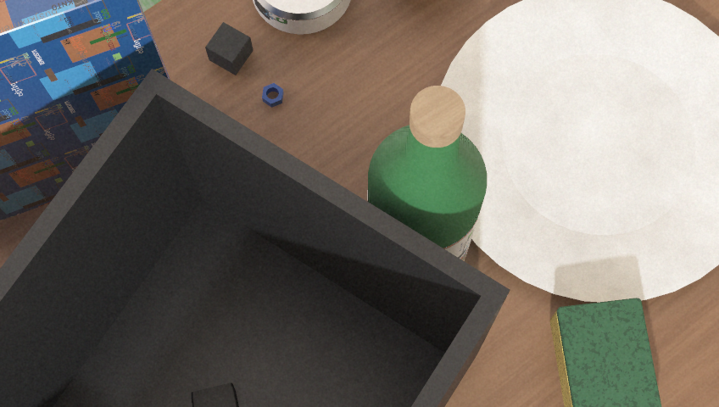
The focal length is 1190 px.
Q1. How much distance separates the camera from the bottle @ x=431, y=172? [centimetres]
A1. Approx. 69 centimetres.

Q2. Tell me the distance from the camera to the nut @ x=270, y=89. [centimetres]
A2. Approx. 97 centimetres.

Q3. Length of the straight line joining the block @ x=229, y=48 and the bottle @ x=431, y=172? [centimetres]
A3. Approx. 32 centimetres.

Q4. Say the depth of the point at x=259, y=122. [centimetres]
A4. Approx. 96 centimetres.

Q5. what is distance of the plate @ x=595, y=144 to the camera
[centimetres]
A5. Approx. 95 centimetres.

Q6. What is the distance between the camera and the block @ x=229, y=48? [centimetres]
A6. Approx. 95 centimetres.

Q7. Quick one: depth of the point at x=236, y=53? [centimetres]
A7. Approx. 95 centimetres.

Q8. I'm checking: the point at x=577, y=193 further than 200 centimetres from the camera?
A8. No.

